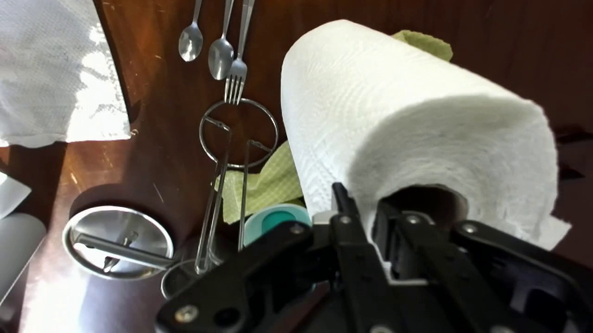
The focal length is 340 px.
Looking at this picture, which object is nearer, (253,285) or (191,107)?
(253,285)

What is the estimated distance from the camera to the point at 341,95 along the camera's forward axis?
15.6cm

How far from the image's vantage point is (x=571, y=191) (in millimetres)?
693

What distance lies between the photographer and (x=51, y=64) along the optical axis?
17.75 inches

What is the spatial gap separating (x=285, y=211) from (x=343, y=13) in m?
0.311

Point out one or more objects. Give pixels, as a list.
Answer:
- lid [117,238]

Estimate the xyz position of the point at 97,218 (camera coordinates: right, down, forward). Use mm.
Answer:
(-350, 88, 592)

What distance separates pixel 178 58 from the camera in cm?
47.1

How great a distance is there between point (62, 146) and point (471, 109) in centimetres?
58.2

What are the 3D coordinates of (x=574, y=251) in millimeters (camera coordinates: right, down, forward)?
(650, 197, 804)

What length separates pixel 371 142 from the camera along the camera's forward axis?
5.21 inches

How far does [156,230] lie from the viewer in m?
0.625

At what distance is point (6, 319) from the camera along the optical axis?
0.734 meters

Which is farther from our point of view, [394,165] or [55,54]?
[55,54]

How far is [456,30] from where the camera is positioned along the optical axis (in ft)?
1.617

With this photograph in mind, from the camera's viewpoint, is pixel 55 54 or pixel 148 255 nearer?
pixel 55 54

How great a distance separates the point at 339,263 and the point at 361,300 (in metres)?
0.019

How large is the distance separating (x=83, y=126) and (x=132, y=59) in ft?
0.434
